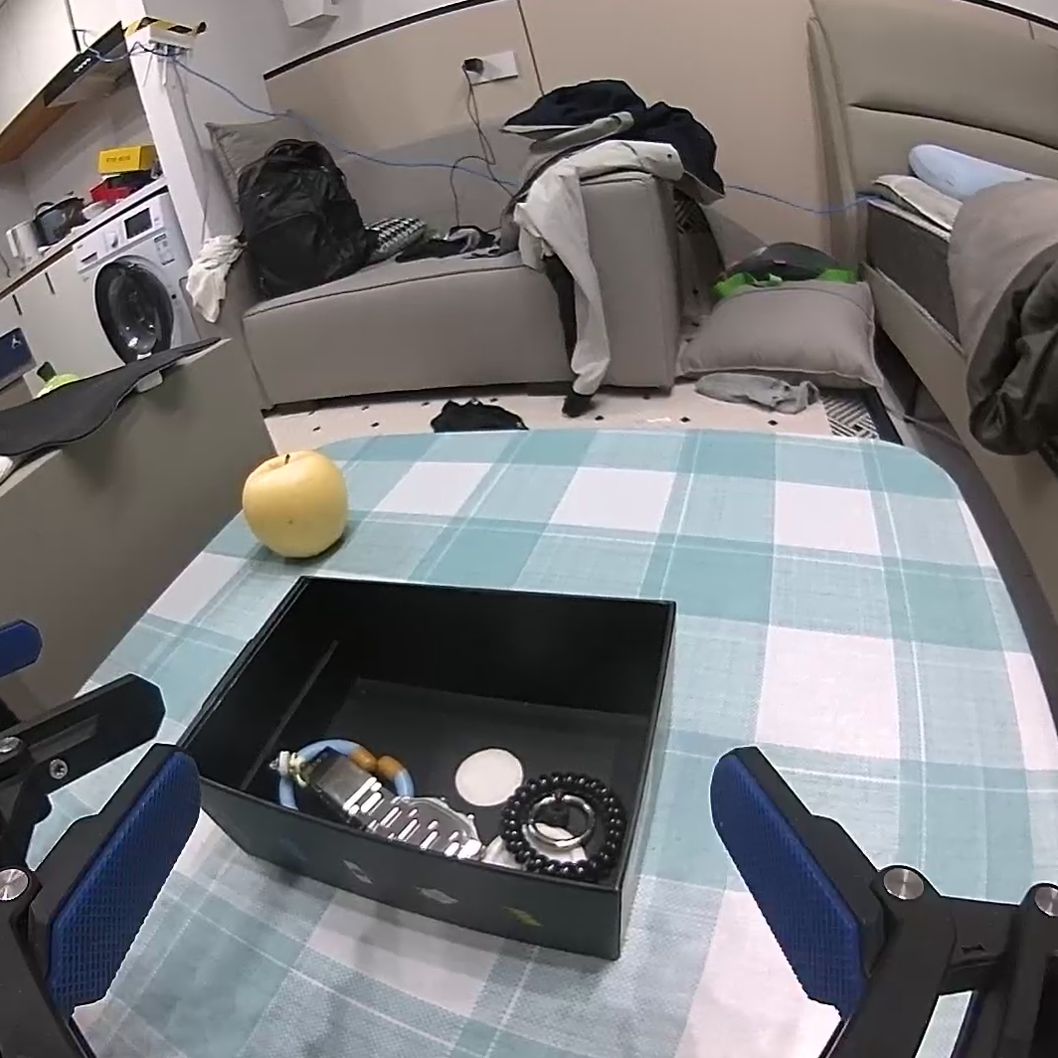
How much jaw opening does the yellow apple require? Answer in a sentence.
I'd estimate 73 mm.
